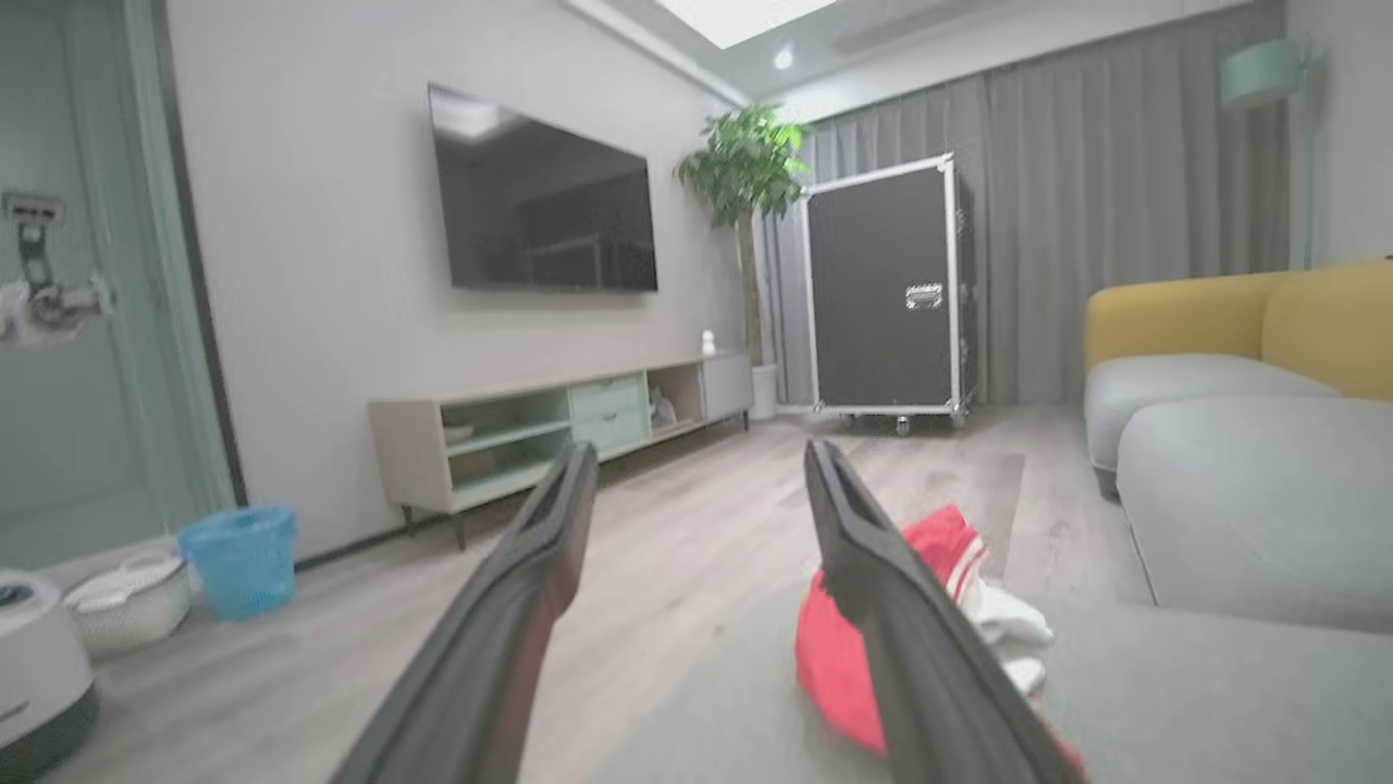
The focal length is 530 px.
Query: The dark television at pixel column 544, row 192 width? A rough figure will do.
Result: My estimate is 71 centimeters.
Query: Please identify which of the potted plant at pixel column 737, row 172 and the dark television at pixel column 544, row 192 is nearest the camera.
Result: Going with the dark television.
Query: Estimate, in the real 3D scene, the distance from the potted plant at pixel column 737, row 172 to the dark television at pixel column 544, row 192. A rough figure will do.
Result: 139 centimeters
